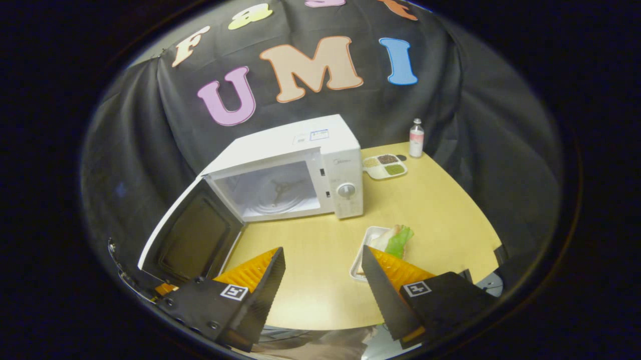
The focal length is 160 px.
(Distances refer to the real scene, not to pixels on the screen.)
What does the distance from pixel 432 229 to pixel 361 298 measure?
0.283 meters

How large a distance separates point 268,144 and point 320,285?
0.437m

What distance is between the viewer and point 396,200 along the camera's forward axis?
47.9 centimetres

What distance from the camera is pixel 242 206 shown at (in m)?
0.522

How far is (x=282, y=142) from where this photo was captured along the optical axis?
1.312ft

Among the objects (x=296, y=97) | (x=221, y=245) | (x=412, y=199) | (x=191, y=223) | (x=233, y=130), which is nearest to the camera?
(x=191, y=223)

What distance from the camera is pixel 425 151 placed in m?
0.785

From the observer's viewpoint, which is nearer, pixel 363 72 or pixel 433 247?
pixel 433 247

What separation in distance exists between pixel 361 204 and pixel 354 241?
0.118 meters

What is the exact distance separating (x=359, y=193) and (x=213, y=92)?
782 mm

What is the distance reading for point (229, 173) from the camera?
14.68 inches

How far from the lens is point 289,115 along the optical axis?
2.058 feet

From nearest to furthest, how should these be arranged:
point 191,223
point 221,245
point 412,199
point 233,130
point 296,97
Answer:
point 191,223
point 221,245
point 412,199
point 296,97
point 233,130

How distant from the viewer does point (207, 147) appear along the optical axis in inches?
27.37

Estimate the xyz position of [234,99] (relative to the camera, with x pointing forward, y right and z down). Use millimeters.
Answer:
(540, -382, -428)

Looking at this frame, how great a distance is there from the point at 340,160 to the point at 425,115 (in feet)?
2.236

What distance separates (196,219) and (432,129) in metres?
1.121

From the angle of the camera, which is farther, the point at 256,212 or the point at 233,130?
the point at 233,130

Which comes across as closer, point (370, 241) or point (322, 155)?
point (322, 155)

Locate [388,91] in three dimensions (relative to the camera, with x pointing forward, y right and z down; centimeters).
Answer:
(55.7, 30.7, -47.0)

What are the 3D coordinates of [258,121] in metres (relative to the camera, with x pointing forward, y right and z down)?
(0.631, -0.278, -0.320)

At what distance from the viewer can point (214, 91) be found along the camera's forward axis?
48.9 cm

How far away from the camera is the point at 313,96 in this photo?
1.874ft
